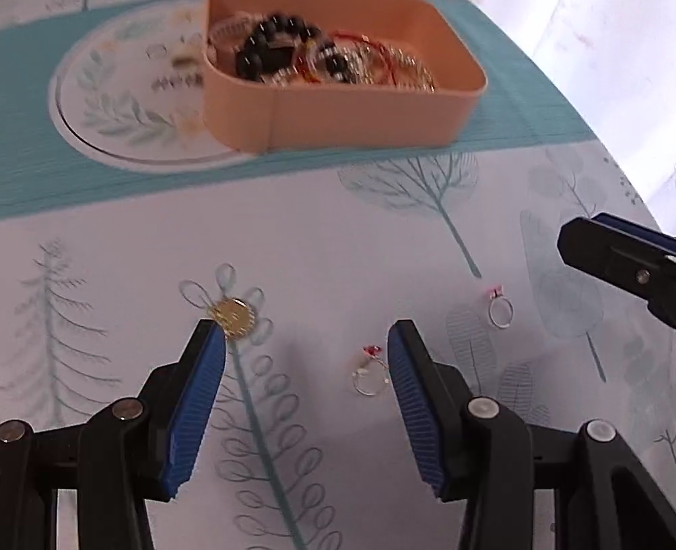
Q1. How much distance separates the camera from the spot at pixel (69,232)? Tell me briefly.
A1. Approximately 6.9 in.

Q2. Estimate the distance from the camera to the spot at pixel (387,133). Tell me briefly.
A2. About 9.1 in.

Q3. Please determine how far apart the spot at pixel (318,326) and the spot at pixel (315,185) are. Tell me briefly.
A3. 3.1 in

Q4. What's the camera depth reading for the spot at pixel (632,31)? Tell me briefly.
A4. Depth: 11.5 in.

